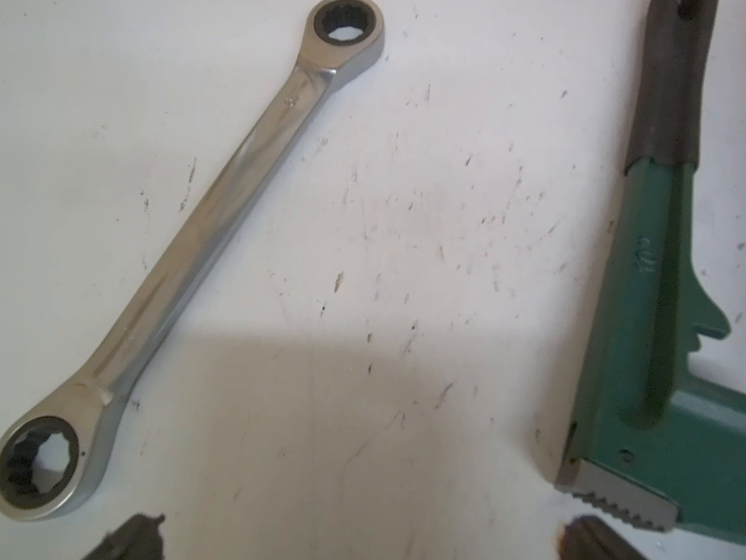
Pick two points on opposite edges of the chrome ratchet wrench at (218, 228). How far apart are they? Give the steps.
True size ≈ 23.4 cm
Endpoints: (8, 517), (379, 8)
Size in the image = sqrt((379 - 8)^2 + (517 - 8)^2) = 630 px
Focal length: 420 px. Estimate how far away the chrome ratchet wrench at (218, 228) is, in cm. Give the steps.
Depth = focal length * true size / size in the image = 420 * 23.4 / 630 = 15.6 cm
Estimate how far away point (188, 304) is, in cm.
16.3
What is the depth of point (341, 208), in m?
0.17
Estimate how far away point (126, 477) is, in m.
0.14
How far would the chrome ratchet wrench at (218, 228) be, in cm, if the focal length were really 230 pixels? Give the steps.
Depth = focal length * true size / size in the image = 230 * 23.4 / 630 = 8.5 cm
